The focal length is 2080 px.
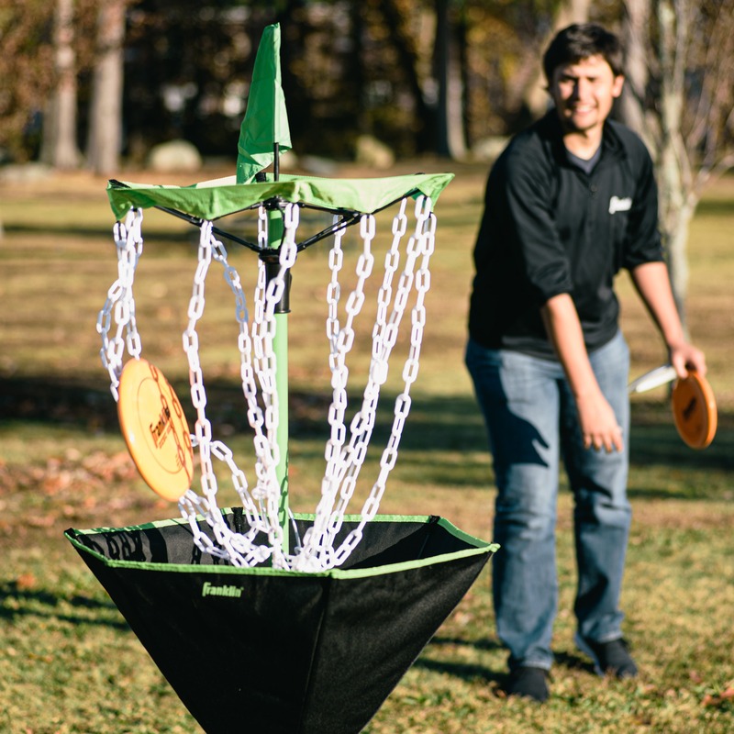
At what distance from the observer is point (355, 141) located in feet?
229

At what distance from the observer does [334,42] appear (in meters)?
77.3

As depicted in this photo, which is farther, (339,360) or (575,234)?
(575,234)

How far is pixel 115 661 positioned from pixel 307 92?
65.7 m

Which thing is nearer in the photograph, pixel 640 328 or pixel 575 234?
pixel 575 234

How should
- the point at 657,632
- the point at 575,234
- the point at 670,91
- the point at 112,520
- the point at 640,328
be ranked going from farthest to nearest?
the point at 640,328 → the point at 670,91 → the point at 112,520 → the point at 657,632 → the point at 575,234

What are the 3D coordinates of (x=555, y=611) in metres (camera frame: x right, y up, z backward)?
(0.69, -0.90, -7.65)

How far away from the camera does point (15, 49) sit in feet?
103

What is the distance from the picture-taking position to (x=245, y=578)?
4.27 m

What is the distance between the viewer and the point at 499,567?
755 cm

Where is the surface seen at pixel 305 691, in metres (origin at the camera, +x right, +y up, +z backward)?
(-0.13, -0.69, -4.42)

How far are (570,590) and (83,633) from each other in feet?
7.73

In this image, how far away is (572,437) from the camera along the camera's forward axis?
24.8 ft

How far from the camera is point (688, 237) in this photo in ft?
131

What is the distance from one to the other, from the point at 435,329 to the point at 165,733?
723 inches

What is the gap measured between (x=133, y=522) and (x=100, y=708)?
4.03 metres

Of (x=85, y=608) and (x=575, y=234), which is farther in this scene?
(x=85, y=608)

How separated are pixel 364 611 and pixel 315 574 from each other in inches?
10.1

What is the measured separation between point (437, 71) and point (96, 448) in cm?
5082

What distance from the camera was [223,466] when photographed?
45.6 ft

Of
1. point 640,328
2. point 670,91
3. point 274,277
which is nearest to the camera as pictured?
point 274,277

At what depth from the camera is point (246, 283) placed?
31299mm

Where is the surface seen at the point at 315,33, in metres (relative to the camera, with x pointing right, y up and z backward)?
(-1.86, 11.96, -74.60)
